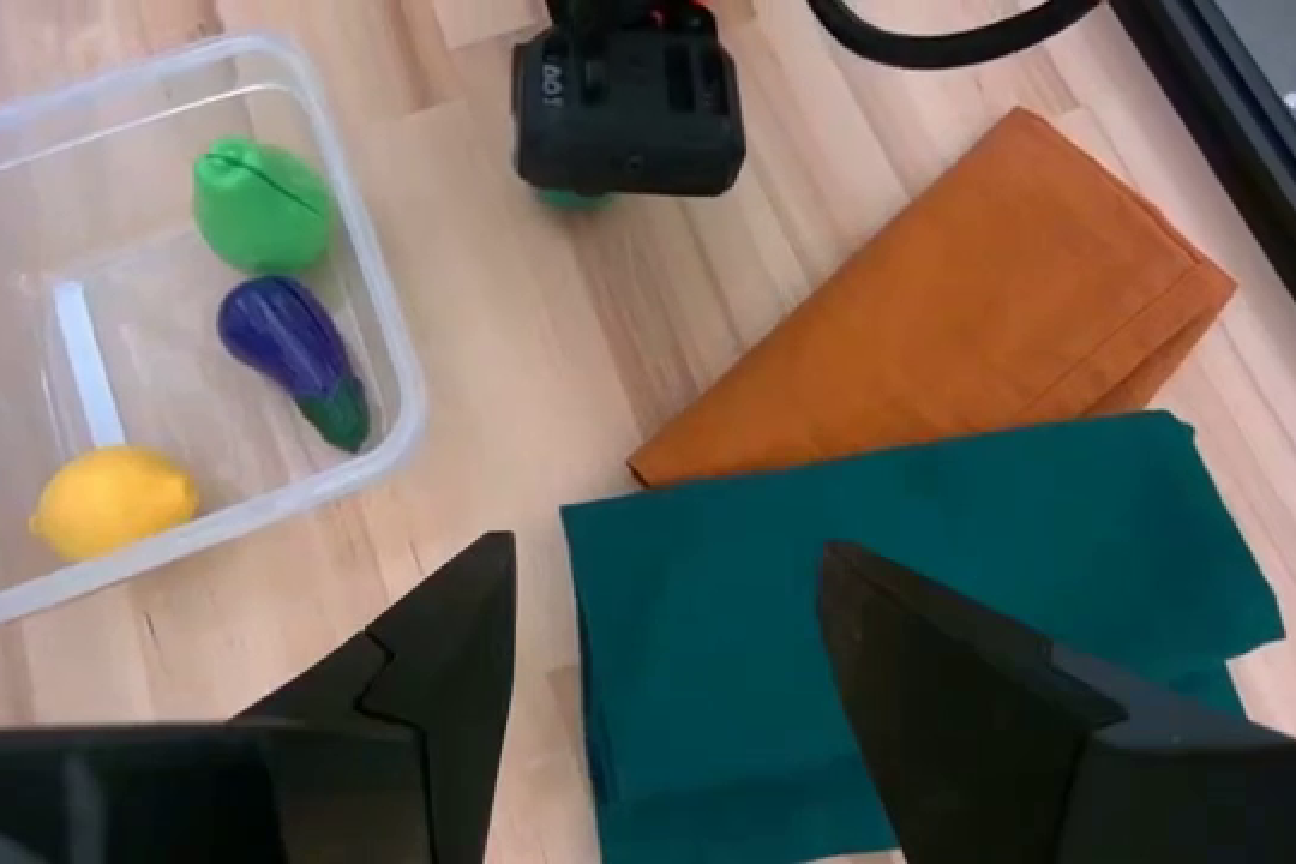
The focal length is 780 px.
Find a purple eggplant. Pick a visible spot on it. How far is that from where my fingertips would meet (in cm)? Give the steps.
Where the fingertips would meet: pixel (662, 573), depth ≈ 10.9 cm
Purple eggplant: pixel (282, 337), depth ≈ 27.9 cm
Forward = object depth - fingertip depth = 27.9 - 10.9 = 17.0 cm
Right of the fingertips ≈ -12.0 cm
Down from the fingertips ≈ -5.6 cm
Distance = sqrt(forward^2 + right^2 + down^2) = sqrt(17.0^2 + (-12.0)^2 + (-5.6)^2) = 21.5 cm
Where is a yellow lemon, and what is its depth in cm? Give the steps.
Location: (121, 495)
Edges: (30, 529), (182, 470)
Size in pixels = sqrt((182 - 30)^2 + (529 - 470)^2) = 163 px
Actual size ≈ 5.2 cm
Depth = focal length * actual size / size in pixels = 780 * 5.2 / 163 = 24.9 cm
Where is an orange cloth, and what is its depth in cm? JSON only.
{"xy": [1016, 313], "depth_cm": 30.9}
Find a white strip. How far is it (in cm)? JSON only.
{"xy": [99, 406], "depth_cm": 30.7}
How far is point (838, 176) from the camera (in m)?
0.34
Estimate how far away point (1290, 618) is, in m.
0.29
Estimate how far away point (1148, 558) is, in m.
0.27
